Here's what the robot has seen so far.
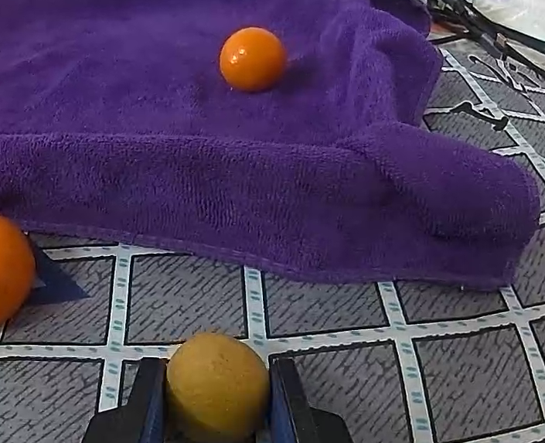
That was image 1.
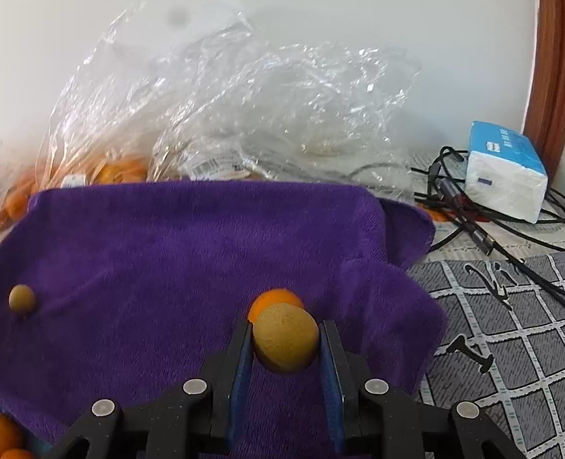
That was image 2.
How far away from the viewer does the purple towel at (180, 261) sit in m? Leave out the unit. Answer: 0.214
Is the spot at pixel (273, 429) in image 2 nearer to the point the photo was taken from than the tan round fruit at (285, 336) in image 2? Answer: No
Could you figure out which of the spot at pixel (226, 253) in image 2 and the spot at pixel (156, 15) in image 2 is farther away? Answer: spot at pixel (156, 15) in image 2
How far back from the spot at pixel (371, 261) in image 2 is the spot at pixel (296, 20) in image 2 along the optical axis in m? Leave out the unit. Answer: 0.130
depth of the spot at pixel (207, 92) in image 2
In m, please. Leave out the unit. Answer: 0.295
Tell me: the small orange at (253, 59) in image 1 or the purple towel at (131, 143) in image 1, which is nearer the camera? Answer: purple towel
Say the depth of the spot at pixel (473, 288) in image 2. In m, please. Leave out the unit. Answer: 0.177
